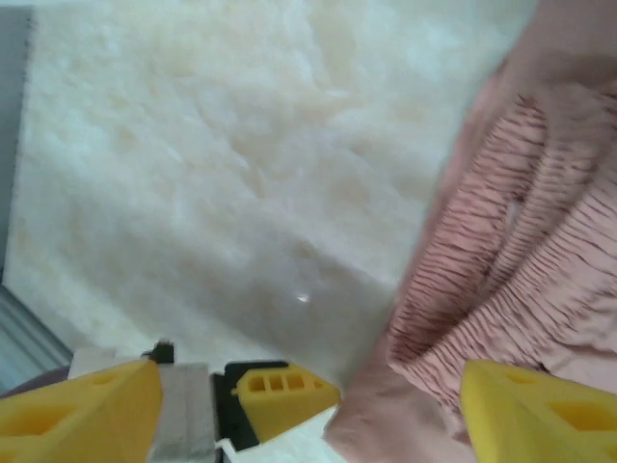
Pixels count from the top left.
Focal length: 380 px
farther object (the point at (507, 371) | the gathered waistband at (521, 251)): The gathered waistband at (521, 251)
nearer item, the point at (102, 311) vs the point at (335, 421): The point at (335, 421)
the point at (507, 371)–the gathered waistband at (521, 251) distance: 11cm
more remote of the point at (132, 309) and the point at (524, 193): The point at (132, 309)
